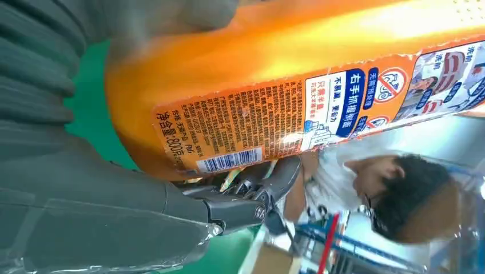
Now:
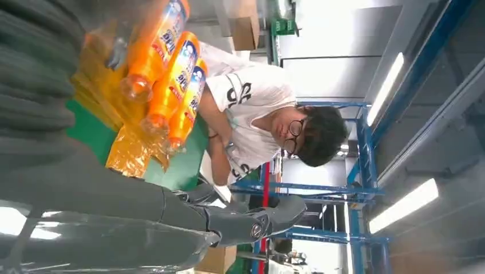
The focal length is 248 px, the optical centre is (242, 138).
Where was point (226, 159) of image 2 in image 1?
[303, 194]
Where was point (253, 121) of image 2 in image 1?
[346, 162]
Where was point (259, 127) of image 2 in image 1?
[351, 169]
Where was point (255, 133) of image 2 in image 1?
[343, 175]
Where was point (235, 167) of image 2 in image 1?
[312, 206]
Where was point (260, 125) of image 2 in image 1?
[354, 168]
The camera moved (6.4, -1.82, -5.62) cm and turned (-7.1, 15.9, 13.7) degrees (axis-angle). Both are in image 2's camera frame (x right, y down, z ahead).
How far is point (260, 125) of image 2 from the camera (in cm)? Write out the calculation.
Match in image 1: (354, 168)
Lens distortion: small
With the camera's turn undone = (354, 168) rotated by (7.1, -15.9, -13.7) degrees = (279, 119)
Parallax in x = 279 - 260 = 19 px
Pixels from centre = 279 - 242 = 37 px
Depth = (focal length · move right - pixels from centre · move ahead) / parallax = (248 · 6.4 - 37 · (-5.62)) / 19 = (1587.2 - (-207.94)) / 19 = 1795.14 / 19 = 94.5 cm
